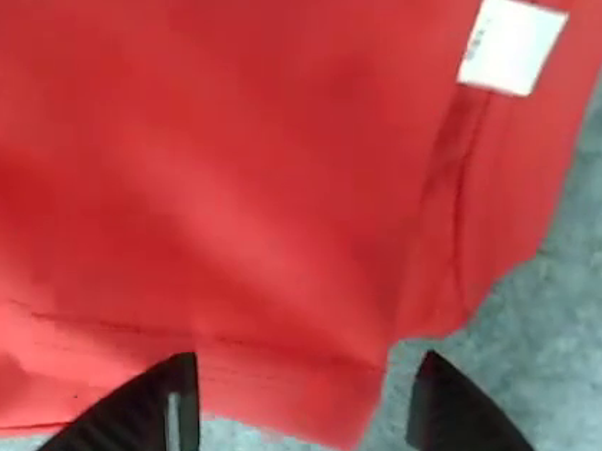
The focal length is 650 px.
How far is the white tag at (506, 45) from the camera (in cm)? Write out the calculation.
Physical span ≈ 1.6 cm
Edges: (470, 35), (547, 58)
Span in the image = √((547 − 470)² + (58 − 35)²) = 80 px
Distance = focal length × physical span ÷ span in the image = 650 × 1.6 ÷ 80 = 13.0 cm
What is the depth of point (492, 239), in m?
0.143
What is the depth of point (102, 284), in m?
0.139
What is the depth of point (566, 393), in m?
0.180
